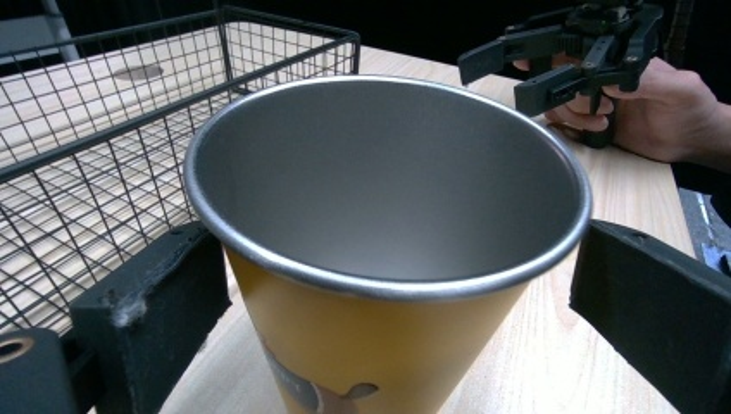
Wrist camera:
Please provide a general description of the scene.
A yellow cup with a silvery-grey interior and rim stands in the foreground on a light wooden surface, between two dark gripper fingers. A black wire mesh basket is on the left. On the right, a person's hand holds another black gripper device against a dark background.
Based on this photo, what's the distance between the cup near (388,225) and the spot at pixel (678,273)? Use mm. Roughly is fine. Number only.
87
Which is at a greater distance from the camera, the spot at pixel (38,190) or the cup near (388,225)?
spot at pixel (38,190)
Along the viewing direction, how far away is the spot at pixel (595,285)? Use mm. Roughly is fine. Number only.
84
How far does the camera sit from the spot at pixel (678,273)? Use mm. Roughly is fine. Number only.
66
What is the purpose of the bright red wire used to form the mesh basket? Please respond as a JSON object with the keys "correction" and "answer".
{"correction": "The wire of the mesh basket is black, not bright red.", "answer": "The wire forms the open grid sides and the rim of the basket."}
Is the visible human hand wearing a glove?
No, it is bare.
